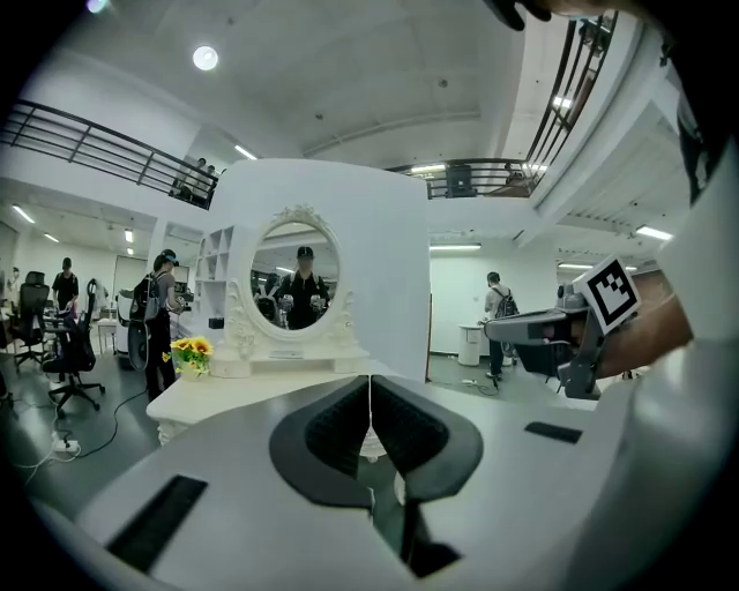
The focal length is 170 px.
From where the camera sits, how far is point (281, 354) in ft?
2.341

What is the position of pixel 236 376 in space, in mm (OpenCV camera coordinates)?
(-554, 342, 586)

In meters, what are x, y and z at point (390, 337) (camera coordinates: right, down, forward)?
(0.142, 0.278, 1.113)

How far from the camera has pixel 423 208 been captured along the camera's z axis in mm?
1157

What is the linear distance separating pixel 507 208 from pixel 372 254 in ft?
9.546

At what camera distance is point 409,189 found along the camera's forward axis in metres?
1.186

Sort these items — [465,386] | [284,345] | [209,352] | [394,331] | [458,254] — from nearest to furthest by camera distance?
1. [209,352]
2. [284,345]
3. [394,331]
4. [465,386]
5. [458,254]

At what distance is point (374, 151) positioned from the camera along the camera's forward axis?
5056mm

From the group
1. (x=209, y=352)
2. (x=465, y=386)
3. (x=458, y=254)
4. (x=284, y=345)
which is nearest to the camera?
(x=209, y=352)

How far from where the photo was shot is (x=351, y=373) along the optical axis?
0.800m

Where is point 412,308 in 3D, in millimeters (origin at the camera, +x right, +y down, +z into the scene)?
(288, 91, 1127)

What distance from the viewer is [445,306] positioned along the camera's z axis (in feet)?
12.181

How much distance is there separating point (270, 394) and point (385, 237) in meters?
1.109

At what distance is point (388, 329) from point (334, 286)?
455mm

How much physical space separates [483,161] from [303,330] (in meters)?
4.016

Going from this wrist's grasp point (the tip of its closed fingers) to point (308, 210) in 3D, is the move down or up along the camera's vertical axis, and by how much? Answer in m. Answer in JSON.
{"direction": "up", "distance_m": 0.490}

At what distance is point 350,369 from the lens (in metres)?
0.808

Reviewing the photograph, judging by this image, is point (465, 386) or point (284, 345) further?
point (465, 386)

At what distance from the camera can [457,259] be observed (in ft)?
12.066

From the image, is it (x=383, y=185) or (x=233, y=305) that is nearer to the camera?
(x=233, y=305)

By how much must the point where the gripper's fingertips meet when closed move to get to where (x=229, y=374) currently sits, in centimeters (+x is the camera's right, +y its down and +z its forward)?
(-58.8, 27.7, 46.3)

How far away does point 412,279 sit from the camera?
113.7 centimetres

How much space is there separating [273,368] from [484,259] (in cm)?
423.1

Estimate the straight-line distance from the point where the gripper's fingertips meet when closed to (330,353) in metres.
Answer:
0.767

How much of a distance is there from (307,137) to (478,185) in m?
5.228

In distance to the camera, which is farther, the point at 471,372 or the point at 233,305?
the point at 471,372

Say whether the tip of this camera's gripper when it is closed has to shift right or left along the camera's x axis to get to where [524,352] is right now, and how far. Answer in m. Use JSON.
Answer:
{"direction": "right", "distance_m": 0.189}
